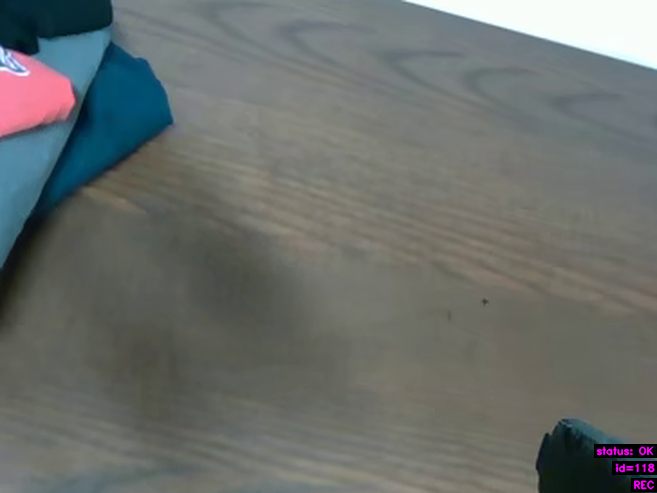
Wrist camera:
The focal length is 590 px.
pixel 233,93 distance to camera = 53.9 centimetres
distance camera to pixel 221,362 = 41.8 centimetres
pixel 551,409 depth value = 48.4 centimetres
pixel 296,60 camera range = 58.2 centimetres
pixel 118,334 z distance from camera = 40.3 centimetres
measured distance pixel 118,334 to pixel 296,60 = 32.7 centimetres
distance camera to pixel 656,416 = 51.2 centimetres
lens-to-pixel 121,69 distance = 45.2 centimetres
